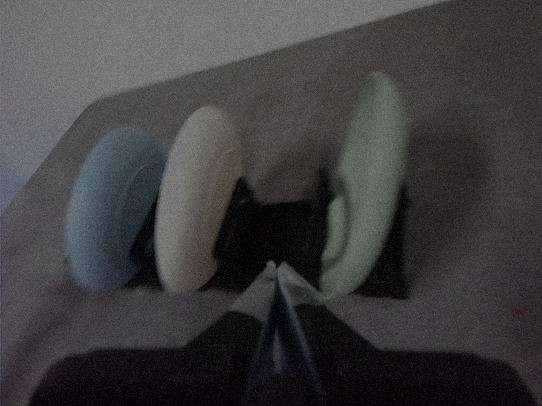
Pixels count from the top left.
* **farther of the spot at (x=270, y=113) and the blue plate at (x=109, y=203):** the spot at (x=270, y=113)
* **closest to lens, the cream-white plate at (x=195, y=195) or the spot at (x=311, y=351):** the spot at (x=311, y=351)
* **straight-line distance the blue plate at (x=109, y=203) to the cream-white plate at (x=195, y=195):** 13.0 centimeters
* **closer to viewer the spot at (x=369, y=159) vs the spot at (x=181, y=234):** the spot at (x=369, y=159)
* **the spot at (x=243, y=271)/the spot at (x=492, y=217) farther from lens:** the spot at (x=243, y=271)
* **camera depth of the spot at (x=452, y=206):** 39.1 centimeters
